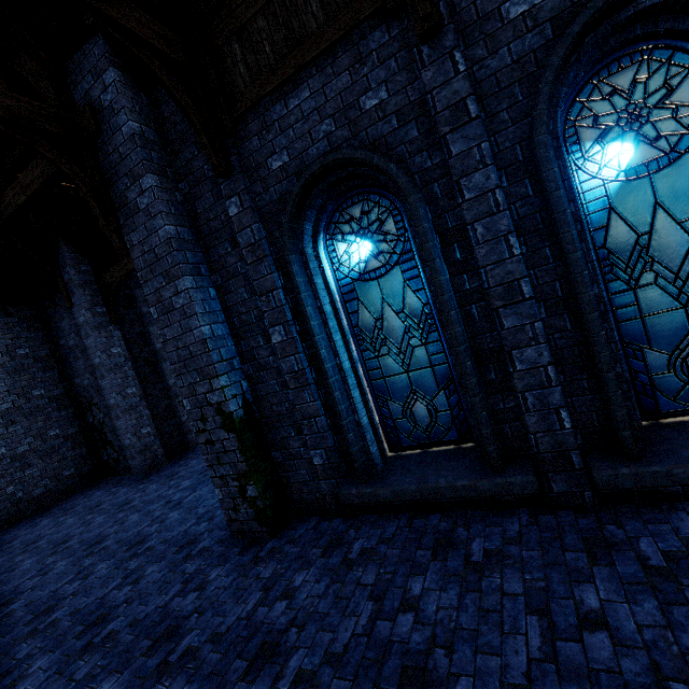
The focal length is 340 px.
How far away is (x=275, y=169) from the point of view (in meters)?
4.66

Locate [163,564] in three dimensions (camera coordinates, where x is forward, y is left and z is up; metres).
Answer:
(5.57, 2.93, -3.56)

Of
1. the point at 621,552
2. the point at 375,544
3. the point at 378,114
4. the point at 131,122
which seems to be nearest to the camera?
the point at 621,552

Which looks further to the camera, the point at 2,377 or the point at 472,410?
the point at 2,377

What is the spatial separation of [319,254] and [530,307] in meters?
2.81

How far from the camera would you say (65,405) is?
1306cm

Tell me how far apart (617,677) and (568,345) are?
2639 millimetres

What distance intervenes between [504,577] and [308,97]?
574cm

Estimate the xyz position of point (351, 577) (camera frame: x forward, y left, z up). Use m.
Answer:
(3.93, -0.08, -2.66)

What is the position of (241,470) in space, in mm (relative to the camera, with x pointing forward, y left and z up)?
(5297, 1581, -1945)

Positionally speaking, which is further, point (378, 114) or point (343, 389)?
point (343, 389)

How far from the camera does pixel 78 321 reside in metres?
11.8

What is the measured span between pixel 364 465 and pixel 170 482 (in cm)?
780

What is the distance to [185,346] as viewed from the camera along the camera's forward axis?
17.4 ft

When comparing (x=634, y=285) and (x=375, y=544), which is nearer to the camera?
(x=634, y=285)

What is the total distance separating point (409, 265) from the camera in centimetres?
455

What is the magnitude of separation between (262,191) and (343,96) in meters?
1.57

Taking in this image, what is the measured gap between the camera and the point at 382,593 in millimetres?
3564

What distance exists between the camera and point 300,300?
4555 mm

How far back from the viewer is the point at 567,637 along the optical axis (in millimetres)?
2594

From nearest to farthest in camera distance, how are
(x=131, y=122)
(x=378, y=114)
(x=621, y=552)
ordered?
(x=621, y=552)
(x=378, y=114)
(x=131, y=122)

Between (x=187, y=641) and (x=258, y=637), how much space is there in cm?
93

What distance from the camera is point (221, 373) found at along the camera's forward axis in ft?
17.0
